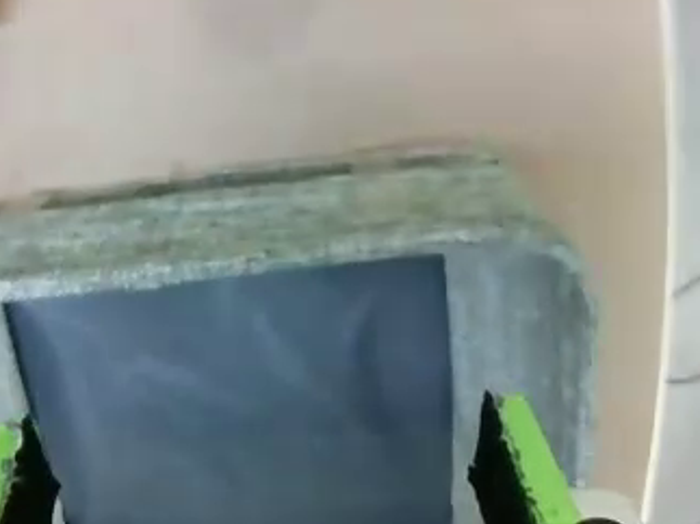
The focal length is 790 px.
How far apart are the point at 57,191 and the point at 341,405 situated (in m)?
0.166

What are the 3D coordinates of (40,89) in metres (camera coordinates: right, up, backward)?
(-0.137, 0.077, -0.328)

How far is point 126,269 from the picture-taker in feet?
0.805

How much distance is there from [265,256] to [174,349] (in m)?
0.135

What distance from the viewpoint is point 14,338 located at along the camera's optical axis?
13.96 inches

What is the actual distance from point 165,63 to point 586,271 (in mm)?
196

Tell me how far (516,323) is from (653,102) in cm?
12.1

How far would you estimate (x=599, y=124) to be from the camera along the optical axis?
1.128ft

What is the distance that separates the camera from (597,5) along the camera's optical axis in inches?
12.94

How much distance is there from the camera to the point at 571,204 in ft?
1.161

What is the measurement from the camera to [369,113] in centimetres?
33.8

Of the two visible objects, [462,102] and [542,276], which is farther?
[462,102]

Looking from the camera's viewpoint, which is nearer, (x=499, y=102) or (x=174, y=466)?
(x=499, y=102)

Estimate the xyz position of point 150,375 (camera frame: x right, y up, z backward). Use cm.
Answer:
(-9.3, -5.4, -36.3)

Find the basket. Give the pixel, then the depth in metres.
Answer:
[196, 211], 0.300 metres

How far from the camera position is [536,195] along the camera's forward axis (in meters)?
0.352

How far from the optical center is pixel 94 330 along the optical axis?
1.164 ft

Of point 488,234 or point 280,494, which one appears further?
point 280,494
